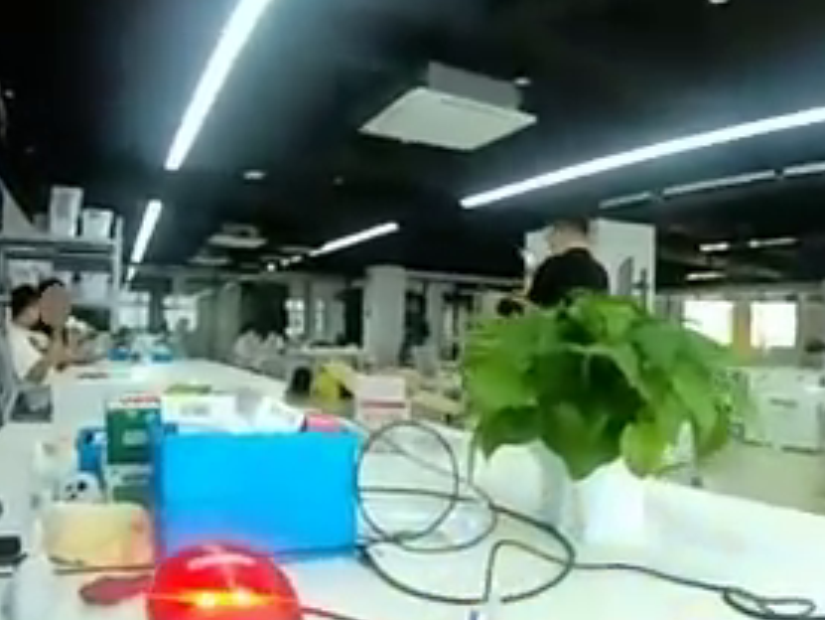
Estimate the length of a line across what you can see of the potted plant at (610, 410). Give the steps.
Actual size ≈ 23.4 cm
Endpoints: (531, 310), (656, 469)
Apparent size = sqrt((656 - 531)^2 + (469 - 310)^2) = 202 px
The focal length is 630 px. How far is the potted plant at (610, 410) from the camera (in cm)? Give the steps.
Distance from the camera = focal length * actual size / apparent size = 630 * 23.4 / 202 = 73.0 cm
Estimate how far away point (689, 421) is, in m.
0.678
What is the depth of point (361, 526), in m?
0.763
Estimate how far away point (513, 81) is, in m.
3.721
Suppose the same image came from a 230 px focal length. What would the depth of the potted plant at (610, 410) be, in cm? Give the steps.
Distance from the camera = focal length * actual size / apparent size = 230 * 23.4 / 202 = 26.6 cm
